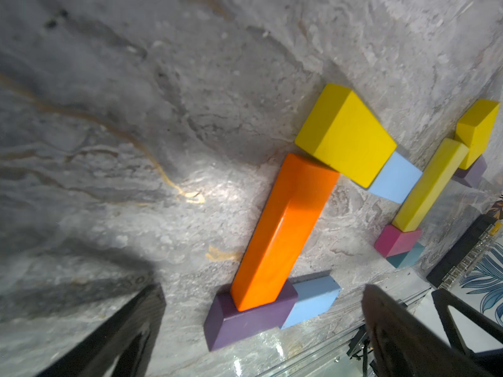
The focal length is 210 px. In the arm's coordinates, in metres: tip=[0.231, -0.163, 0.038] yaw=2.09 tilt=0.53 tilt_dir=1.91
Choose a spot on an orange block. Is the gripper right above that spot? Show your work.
Orange block: at (284, 228)
Where the gripper would land: (235, 249)
Gap right in the image ~ 0.022 m
Gap up in the image ~ 0.015 m
Image right, in the arm's axes = (cos(yaw), sin(yaw)) = (cos(2.09), sin(2.09)) = (-0.496, 0.868)
Image up, in the arm's axes = (-sin(yaw), cos(yaw)) = (-0.868, -0.496)
Move = gap right * image right + gap up * image up = 0.022 * (-0.496, 0.868) + 0.015 * (-0.868, -0.496) = (-0.024, 0.012) m
New position = tip + move = (0.231, -0.163) + (-0.024, 0.012) = (0.207, -0.151) m
Length of the move = sqrt((-0.024)**2 + 0.012**2) = 0.027 m
Lined up (within 0.02 m)? 0.027 >= 0.02, so no
